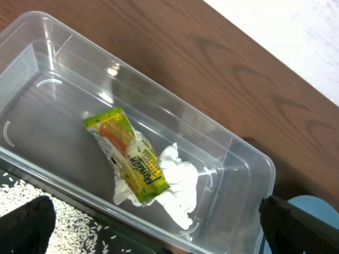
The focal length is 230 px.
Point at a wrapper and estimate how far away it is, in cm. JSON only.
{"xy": [128, 155], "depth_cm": 28.9}
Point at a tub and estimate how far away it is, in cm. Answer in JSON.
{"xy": [15, 70], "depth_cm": 24.3}
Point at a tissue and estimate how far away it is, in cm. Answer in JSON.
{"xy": [176, 184], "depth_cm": 30.1}
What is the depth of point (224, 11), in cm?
46.5
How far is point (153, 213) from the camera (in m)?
0.308
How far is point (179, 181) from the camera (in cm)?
30.2
